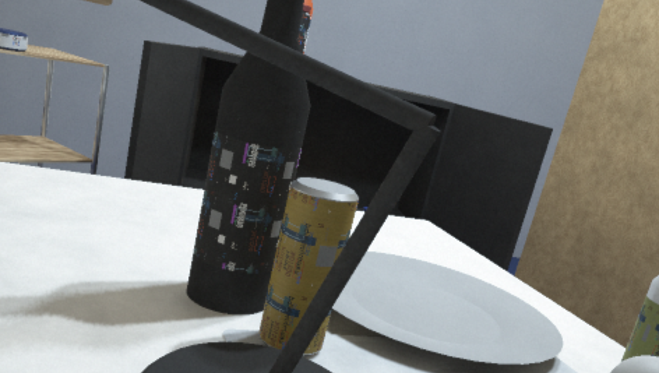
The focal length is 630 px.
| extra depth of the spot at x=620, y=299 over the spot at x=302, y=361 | 54 cm |
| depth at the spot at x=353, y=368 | 49 cm |
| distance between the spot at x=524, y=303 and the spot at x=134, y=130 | 74 cm |
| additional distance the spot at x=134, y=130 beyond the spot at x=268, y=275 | 56 cm |
